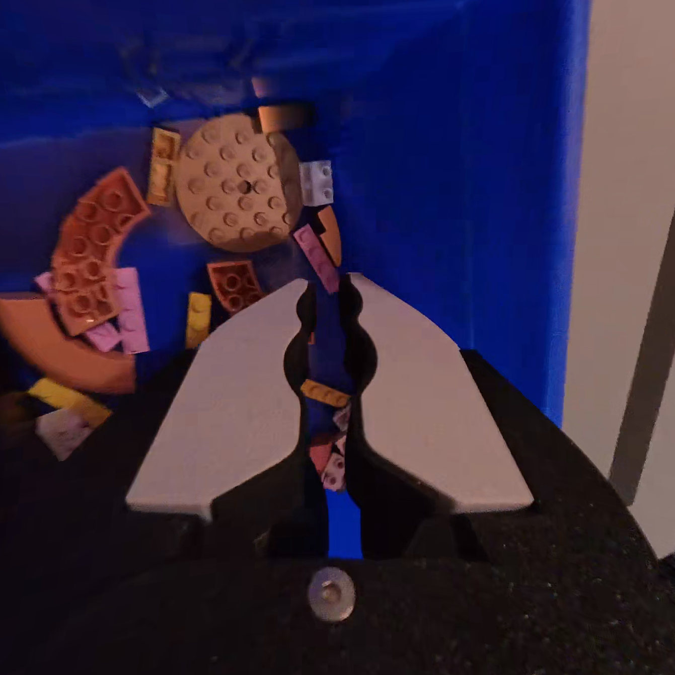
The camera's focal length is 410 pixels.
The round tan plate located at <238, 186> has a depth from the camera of 5.8 in.
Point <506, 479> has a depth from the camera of 2.7 in.
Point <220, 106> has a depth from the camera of 5.1 in.
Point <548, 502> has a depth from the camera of 2.6 in.
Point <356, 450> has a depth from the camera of 2.9 in.
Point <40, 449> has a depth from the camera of 5.6 in.
